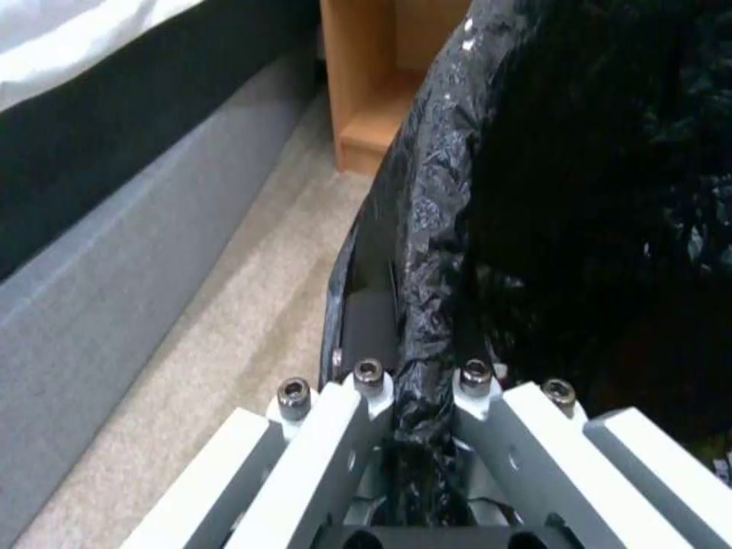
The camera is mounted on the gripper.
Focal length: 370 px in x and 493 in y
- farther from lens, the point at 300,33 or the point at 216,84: The point at 300,33.
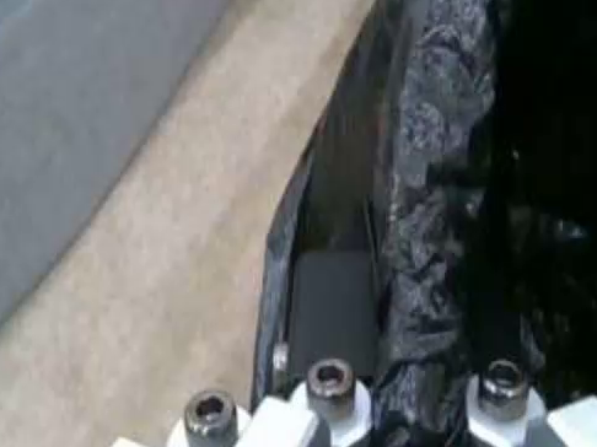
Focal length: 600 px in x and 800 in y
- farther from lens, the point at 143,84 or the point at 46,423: The point at 143,84.
